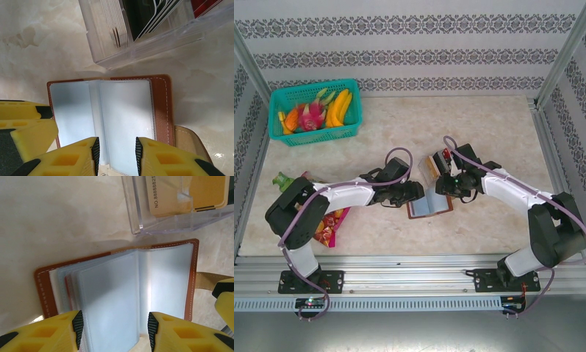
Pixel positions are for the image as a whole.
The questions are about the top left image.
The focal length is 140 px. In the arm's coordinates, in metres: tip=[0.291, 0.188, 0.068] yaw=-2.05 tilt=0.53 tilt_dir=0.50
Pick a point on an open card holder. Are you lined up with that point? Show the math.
Open card holder: pixel (161, 110)
Spot straight below the gripper: (135, 124)
Offset right in the picture ≈ 0.022 m
Offset up in the picture ≈ 0.016 m
Picture right, in the arm's axes = (cos(yaw), sin(yaw)) = (cos(-2.05), sin(-2.05)) = (-0.461, -0.887)
Picture up, in the arm's axes = (-sin(yaw), cos(yaw)) = (0.887, -0.461)
Move = offset right · picture right + offset up · picture up = 0.022 · (-0.461, -0.887) + 0.016 · (0.887, -0.461) = (0.004, -0.027) m
Goal = tip + move = (0.291, 0.188) + (0.004, -0.027) = (0.295, 0.161) m
Distance to move = √(0.004² + (-0.027)²) = 0.027 m
Lined up (within 0.02 m)? 0.027 ≥ 0.02, so no
